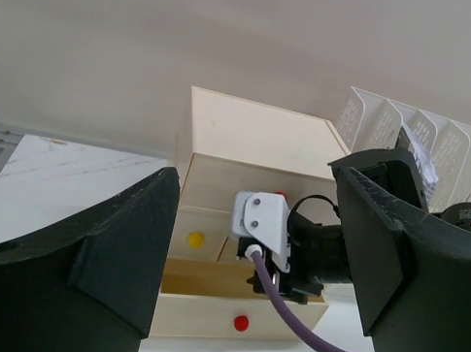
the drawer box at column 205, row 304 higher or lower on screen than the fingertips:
Lower
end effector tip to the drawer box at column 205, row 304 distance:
0.358 m
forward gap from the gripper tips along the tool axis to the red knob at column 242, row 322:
0.032 m
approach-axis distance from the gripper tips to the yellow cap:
0.107 m
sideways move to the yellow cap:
Left by 0.082 m
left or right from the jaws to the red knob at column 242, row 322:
Left
